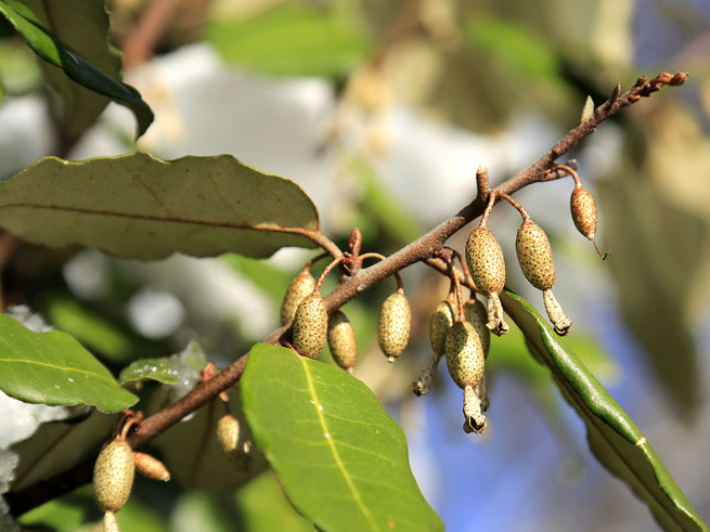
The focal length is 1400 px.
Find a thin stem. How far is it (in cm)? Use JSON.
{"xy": [359, 284], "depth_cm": 23.9}
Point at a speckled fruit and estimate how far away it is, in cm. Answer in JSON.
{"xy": [114, 476], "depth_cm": 23.1}
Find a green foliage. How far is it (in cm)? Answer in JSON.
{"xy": [151, 205], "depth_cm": 25.8}
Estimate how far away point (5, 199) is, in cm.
25.8
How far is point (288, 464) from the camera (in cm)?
21.1
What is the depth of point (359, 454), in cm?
22.2
